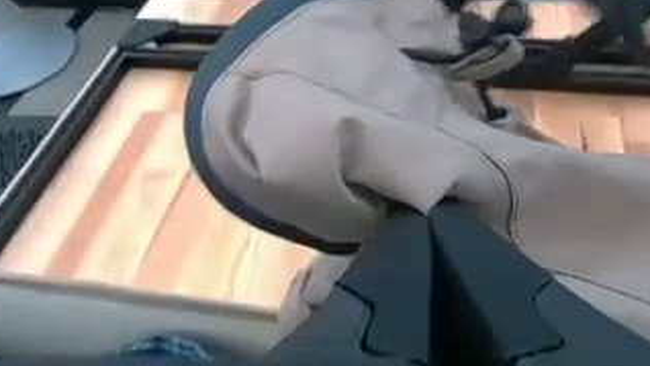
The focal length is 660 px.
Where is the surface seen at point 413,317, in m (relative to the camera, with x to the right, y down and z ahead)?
(0.009, 0.014, 0.068)

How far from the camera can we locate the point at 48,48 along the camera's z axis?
218.3 centimetres

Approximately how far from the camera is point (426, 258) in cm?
8.3

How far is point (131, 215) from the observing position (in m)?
0.683

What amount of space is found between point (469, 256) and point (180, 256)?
0.582m

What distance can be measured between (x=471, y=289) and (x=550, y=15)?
0.831m

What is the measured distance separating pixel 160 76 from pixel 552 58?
47.6cm

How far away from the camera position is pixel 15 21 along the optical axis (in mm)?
2319

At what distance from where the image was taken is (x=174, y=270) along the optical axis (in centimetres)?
63.1

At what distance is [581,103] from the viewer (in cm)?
73.1

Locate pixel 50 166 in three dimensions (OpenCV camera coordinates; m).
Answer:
(-0.292, -0.019, 0.727)

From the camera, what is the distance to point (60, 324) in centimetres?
38.0

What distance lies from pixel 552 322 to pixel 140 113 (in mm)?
767

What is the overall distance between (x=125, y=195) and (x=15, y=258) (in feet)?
0.382

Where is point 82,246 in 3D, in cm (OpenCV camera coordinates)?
(-23.2, 6.0, 66.2)

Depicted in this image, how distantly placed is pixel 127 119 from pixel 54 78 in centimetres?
146.0

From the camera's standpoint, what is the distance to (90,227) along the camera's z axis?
67.8cm

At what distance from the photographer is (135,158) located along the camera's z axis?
73.9 cm

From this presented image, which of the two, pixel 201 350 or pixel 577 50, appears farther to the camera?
pixel 577 50
